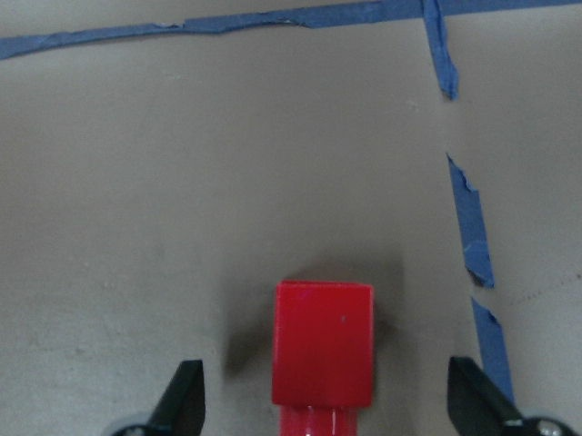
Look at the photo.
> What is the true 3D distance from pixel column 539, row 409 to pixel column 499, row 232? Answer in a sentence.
The direct distance between pixel column 539, row 409 and pixel column 499, row 232 works out to 6.9 centimetres.
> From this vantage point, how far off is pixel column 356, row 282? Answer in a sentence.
Judging by eye, pixel column 356, row 282 is 16.7 centimetres from the camera.
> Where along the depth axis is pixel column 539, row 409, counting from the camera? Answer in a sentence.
From the viewpoint of this photo, pixel column 539, row 409 is 16.1 centimetres away.
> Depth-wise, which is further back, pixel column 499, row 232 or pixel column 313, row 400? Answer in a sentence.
Comparing pixel column 499, row 232 with pixel column 313, row 400, the object at greater depth is pixel column 499, row 232.
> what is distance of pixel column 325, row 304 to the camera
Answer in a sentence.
Pixel column 325, row 304 sits 13.5 centimetres from the camera.
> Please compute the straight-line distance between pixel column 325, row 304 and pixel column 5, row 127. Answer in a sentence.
From pixel column 325, row 304 to pixel column 5, row 127 it is 15.0 centimetres.
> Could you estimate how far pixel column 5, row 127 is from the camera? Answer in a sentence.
Measured from the camera, pixel column 5, row 127 is 17.5 centimetres away.
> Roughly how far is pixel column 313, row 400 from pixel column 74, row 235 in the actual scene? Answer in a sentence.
Pixel column 313, row 400 and pixel column 74, row 235 are 11.3 centimetres apart.
